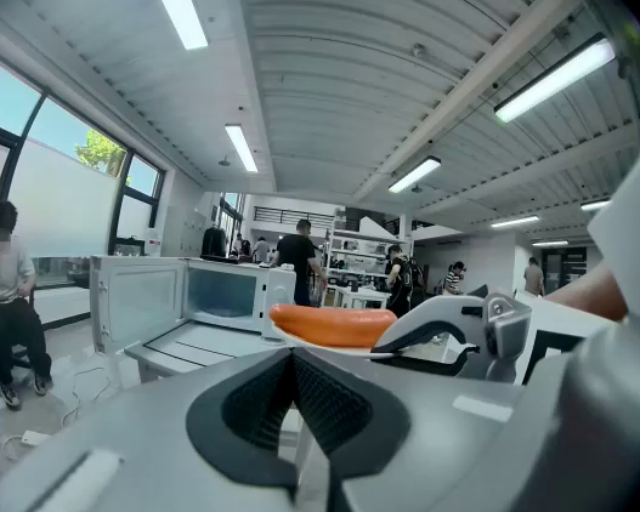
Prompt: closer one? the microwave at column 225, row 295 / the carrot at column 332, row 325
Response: the carrot

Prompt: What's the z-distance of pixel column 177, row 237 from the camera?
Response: 279.8 centimeters

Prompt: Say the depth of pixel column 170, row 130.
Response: 196.9 centimeters

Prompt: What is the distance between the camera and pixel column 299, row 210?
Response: 412.7 centimeters

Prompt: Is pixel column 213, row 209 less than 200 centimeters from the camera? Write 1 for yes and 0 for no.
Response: 0

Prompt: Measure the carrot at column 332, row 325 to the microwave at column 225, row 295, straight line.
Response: 58.4 centimeters

